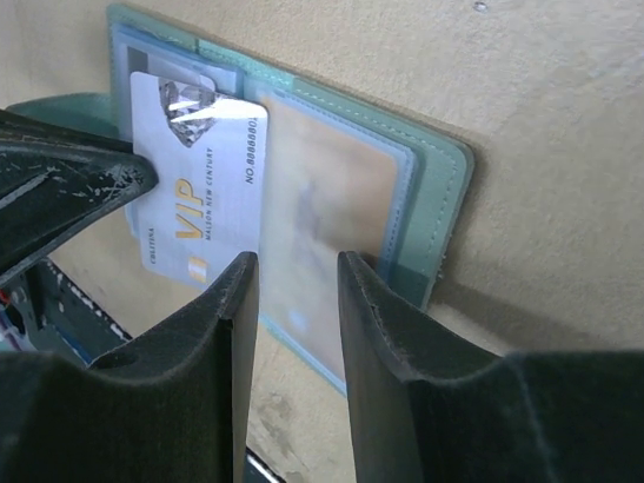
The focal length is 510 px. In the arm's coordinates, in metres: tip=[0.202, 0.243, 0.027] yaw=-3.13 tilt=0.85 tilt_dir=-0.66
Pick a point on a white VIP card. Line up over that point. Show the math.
White VIP card: at (198, 126)
Going straight down, the gripper lands at: (334, 240)
Offset right in the image ~ -0.052 m
Offset up in the image ~ 0.030 m
Image right, in the arm's axes = (cos(yaw), sin(yaw)) = (cos(-3.13), sin(-3.13)) = (-1.000, -0.012)
Image up, in the arm's axes = (-sin(yaw), cos(yaw)) = (0.012, -1.000)
Move = offset right * image right + offset up * image up = -0.052 * (-1.000, -0.012) + 0.030 * (0.012, -1.000) = (0.052, -0.029) m
Target = tip + move = (0.202, 0.243) + (0.052, -0.029) = (0.254, 0.214) m
Length of the move = sqrt(0.052**2 + (-0.029)**2) = 0.060 m
Already lined up (within 0.02 m)? 0.060 >= 0.02, so no
